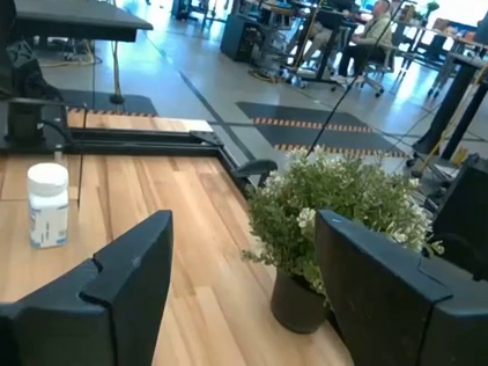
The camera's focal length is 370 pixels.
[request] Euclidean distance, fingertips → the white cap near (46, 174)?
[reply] around 34 cm
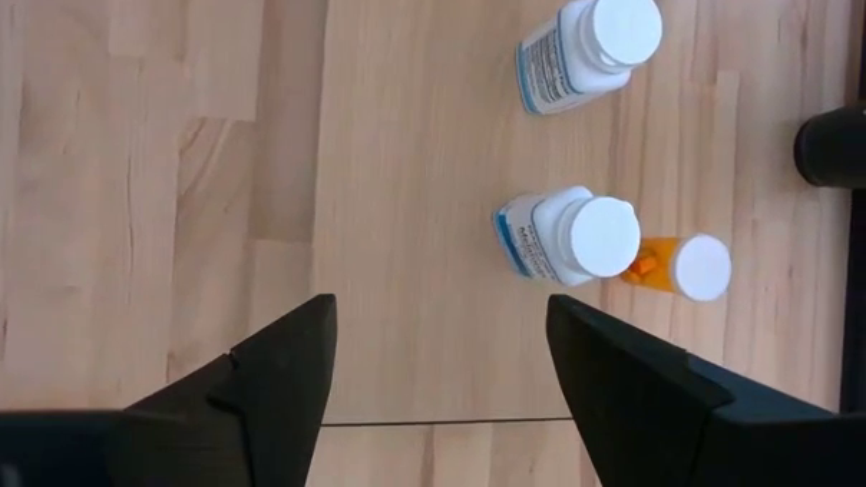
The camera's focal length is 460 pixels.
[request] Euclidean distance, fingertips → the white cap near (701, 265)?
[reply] around 28 cm
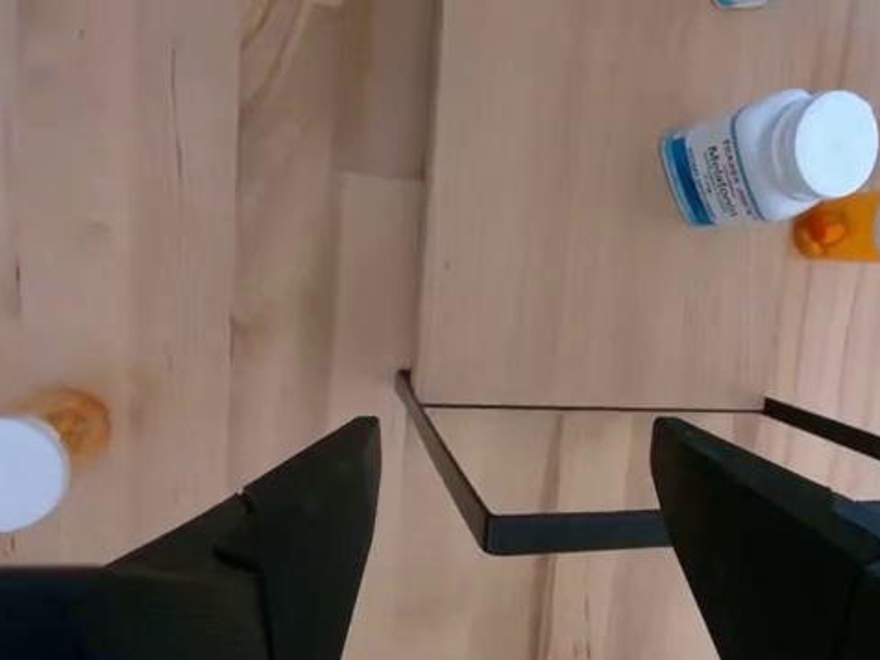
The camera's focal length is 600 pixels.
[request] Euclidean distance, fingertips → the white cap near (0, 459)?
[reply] around 21 cm
